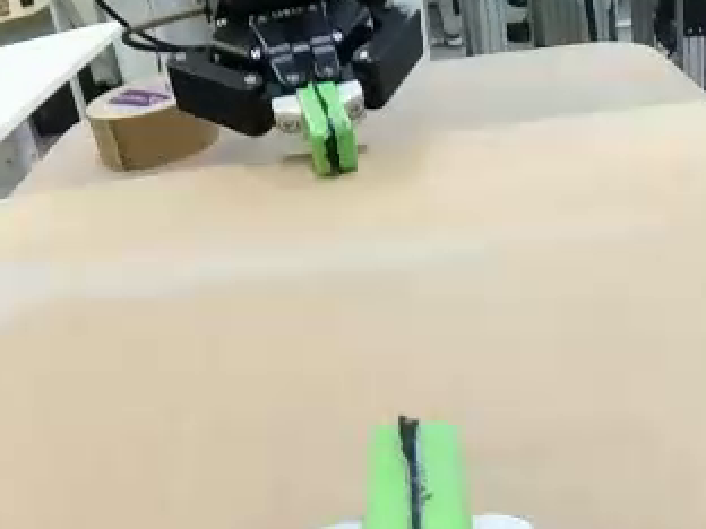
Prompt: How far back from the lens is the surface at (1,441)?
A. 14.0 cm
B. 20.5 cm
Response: B

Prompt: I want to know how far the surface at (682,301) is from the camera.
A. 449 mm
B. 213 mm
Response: B

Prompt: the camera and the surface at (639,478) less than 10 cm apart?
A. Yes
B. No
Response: B

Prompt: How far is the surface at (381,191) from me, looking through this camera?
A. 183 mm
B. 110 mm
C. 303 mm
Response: C

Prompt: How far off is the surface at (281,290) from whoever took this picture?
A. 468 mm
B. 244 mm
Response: B

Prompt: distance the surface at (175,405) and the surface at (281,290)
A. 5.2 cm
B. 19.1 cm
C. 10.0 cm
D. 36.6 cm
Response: A

